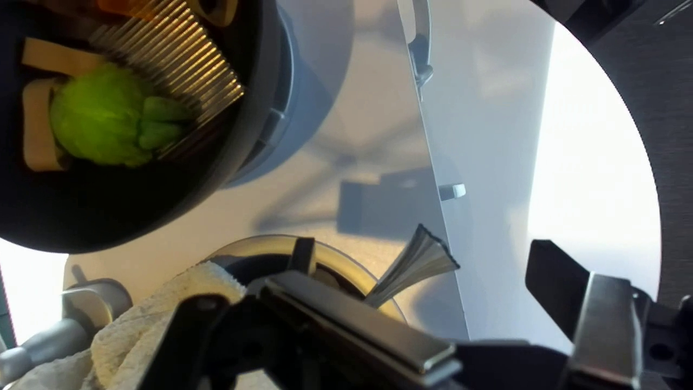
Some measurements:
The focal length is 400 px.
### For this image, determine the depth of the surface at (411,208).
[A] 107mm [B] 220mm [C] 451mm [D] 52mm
[B] 220mm

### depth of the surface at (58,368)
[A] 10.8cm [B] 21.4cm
[B] 21.4cm

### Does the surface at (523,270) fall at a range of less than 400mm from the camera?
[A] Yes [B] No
[B] No

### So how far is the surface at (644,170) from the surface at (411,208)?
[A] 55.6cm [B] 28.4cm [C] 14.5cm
[A] 55.6cm

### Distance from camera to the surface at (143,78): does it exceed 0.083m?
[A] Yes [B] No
[A] Yes

